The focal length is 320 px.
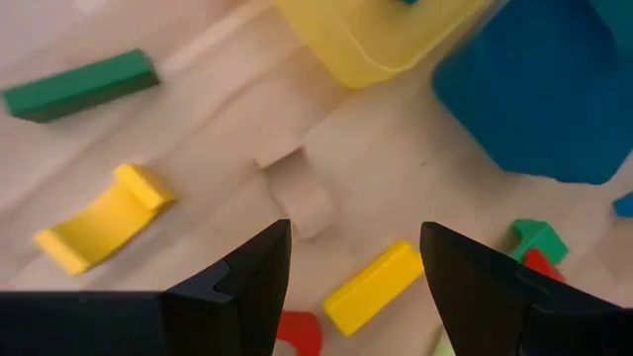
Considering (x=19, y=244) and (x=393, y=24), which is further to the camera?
(x=393, y=24)

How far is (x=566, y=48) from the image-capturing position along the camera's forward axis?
272 millimetres

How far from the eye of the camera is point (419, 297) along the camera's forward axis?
0.796 ft

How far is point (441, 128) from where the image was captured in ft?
0.81

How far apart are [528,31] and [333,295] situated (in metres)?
0.27

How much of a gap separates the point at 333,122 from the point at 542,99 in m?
0.18

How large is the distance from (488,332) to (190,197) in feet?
0.61

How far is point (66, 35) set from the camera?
194mm

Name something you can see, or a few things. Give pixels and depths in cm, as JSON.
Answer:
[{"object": "yellow bar", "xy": [374, 286], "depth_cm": 21.8}, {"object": "yellow arch", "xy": [100, 216], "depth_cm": 18.4}]

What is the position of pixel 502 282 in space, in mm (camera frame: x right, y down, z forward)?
(38, 21, 65)

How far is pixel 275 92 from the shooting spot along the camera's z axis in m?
0.22

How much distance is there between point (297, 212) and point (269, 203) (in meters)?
0.02

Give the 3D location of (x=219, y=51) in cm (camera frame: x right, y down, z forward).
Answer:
(-6.7, -8.6, 21.3)

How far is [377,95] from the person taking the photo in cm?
23.6

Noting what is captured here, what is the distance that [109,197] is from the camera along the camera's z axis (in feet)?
0.61

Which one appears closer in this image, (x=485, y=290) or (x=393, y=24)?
(x=485, y=290)

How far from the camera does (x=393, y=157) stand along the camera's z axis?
23.9 cm
